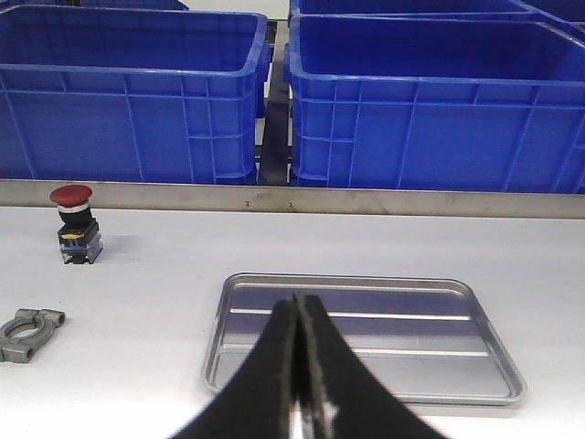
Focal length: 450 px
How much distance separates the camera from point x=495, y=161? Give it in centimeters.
I'd estimate 57 cm.
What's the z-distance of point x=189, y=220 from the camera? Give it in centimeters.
57 cm or so.
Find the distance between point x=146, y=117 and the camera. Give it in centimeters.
Depth: 54 cm.
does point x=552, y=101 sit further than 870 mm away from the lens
no
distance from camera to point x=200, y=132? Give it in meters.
Around 0.55 m.
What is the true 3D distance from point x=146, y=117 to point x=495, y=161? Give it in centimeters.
About 43 cm, straight-line.
